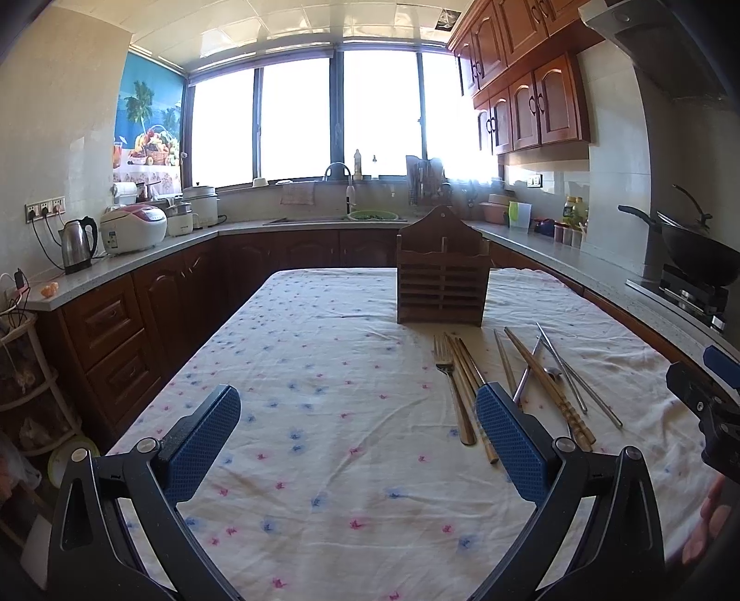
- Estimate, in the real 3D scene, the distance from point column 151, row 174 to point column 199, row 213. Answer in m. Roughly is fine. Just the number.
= 0.58
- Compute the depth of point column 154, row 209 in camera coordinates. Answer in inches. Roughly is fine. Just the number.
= 41
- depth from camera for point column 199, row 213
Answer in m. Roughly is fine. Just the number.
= 1.66
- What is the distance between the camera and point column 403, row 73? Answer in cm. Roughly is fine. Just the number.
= 172
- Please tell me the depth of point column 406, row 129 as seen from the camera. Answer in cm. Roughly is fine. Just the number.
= 190
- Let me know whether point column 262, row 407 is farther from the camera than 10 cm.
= yes
